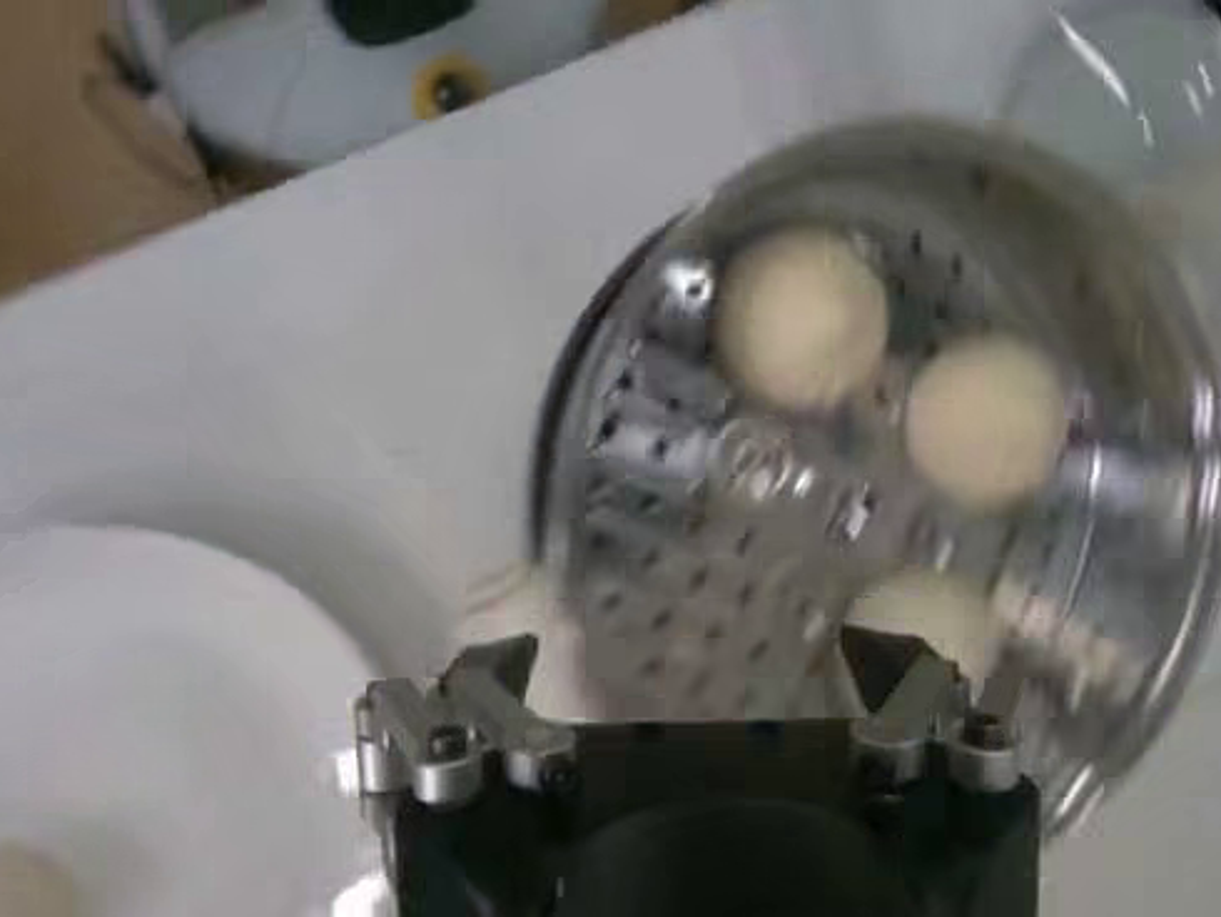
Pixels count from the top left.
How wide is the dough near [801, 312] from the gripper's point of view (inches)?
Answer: 2.7 inches
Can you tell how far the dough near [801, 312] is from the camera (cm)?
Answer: 32.3 centimeters
